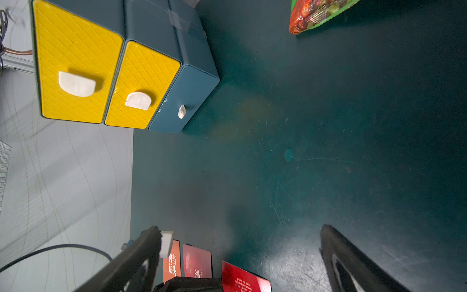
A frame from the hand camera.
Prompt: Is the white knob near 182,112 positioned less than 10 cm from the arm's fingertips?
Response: no

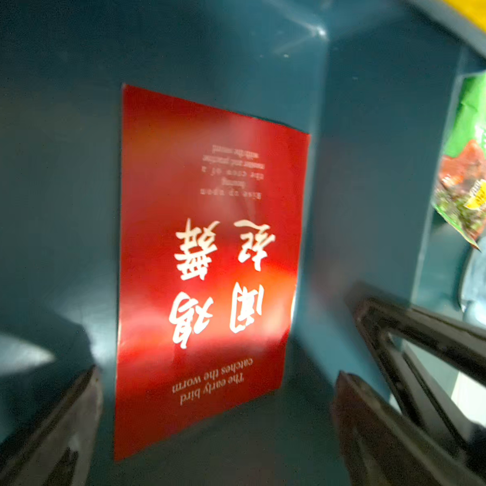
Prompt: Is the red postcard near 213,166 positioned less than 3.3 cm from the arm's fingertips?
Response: no

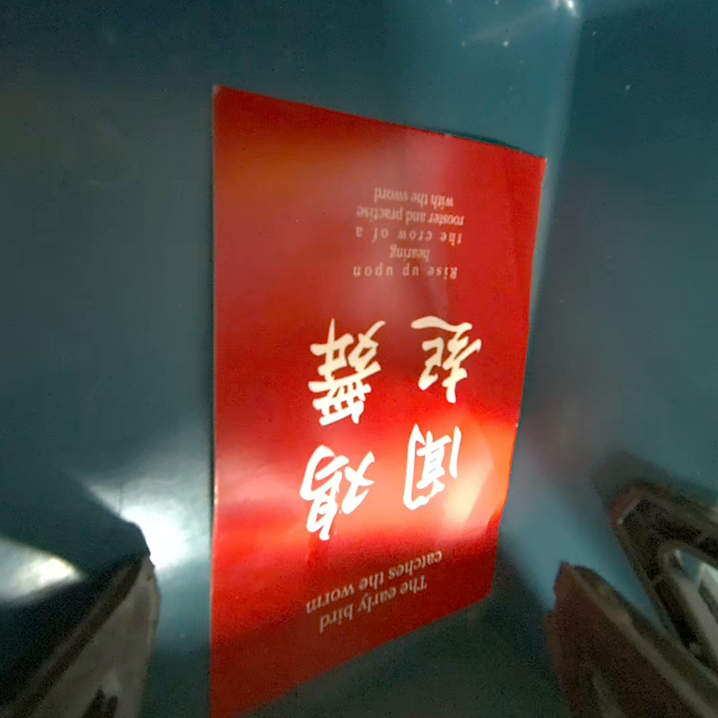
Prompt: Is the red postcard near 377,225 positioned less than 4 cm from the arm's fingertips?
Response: no

